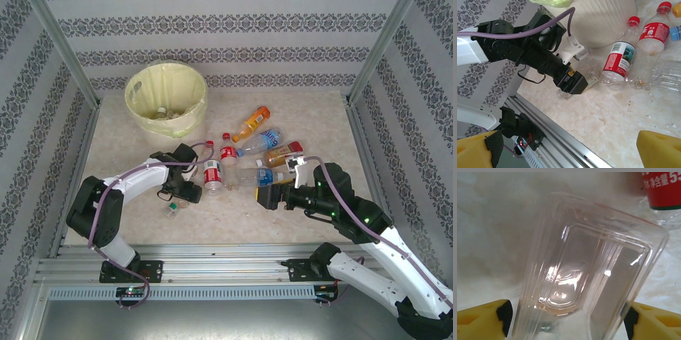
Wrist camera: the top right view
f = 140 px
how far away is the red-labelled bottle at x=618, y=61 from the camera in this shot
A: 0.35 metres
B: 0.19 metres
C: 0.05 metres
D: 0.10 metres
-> A
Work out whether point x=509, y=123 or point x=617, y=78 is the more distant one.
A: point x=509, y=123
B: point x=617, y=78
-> A
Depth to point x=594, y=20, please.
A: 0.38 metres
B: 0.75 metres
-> A
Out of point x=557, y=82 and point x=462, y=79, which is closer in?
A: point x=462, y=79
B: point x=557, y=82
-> B
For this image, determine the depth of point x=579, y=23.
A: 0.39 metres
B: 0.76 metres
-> A
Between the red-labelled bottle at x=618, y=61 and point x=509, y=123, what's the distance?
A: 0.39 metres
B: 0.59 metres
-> A
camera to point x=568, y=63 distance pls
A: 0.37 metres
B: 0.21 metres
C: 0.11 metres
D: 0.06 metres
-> A
